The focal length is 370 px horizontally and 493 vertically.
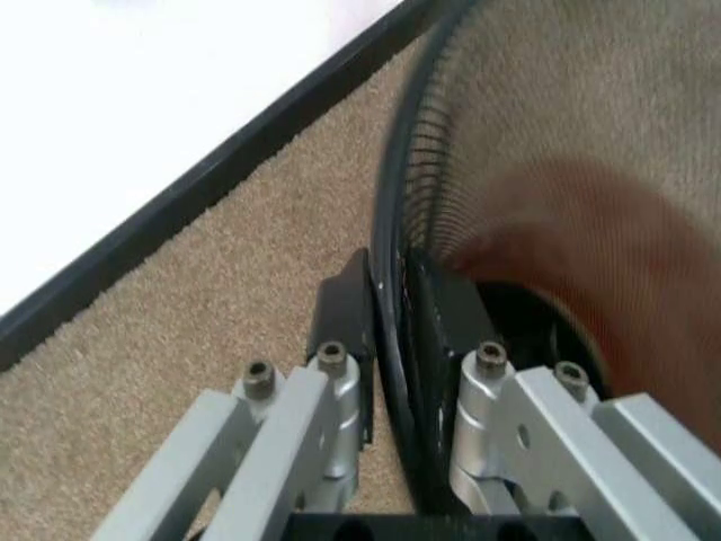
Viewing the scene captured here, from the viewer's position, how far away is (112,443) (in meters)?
0.335

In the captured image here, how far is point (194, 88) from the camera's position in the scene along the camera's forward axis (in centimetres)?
27.5

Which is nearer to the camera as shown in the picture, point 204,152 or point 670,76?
point 204,152

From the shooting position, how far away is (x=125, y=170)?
0.282m

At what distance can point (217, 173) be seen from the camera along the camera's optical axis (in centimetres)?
34.9

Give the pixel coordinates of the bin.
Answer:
[389, 241]

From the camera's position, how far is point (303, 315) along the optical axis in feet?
1.173

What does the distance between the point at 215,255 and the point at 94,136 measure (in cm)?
13.0

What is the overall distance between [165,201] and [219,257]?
6.3 cm

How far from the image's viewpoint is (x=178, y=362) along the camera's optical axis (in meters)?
0.348

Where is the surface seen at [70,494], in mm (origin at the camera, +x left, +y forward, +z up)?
(261, 328, -151)

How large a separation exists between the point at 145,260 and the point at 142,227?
41 millimetres

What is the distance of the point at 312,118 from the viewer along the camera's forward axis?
384 mm

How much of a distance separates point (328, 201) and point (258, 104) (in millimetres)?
96

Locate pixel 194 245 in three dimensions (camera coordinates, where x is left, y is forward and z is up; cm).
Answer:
(16.5, 36.7, 2.0)

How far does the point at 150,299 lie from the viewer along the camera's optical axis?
1.170 feet
